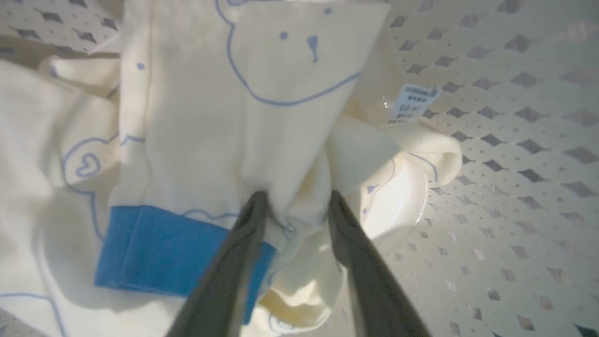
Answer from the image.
Where along the depth axis is pixel column 411, row 259, counting from the camera in cm? Number only.

23.2

Distance, pixel column 390, row 37 to pixel column 388, row 33 in cm? Number only.

0.3

Give me the range from the camera to pixel column 390, row 37. (Unit: cm) Number only.

16.1

depth of pixel column 388, row 33
(Unit: cm) Number only.

16.0

